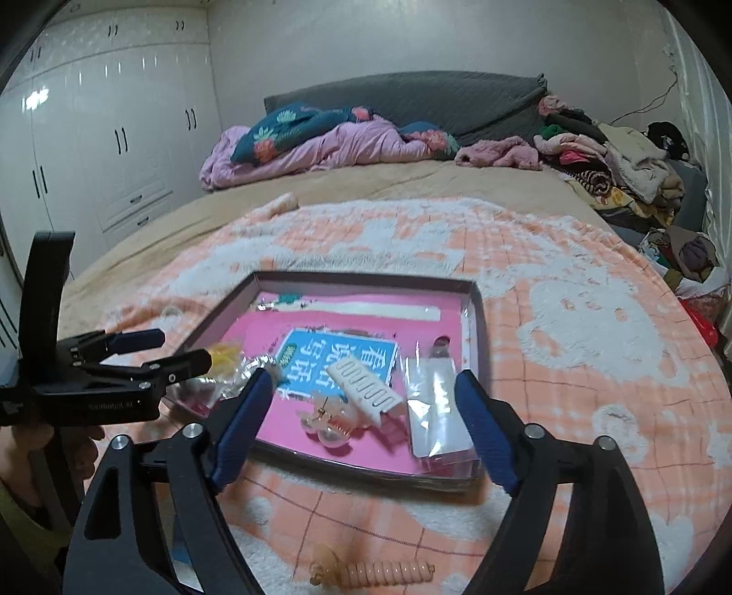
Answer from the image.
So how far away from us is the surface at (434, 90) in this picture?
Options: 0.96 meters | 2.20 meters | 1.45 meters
1.45 meters
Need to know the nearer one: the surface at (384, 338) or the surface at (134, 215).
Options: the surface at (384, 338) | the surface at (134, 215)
the surface at (384, 338)
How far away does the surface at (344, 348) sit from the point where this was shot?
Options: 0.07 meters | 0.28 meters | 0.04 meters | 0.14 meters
0.28 meters
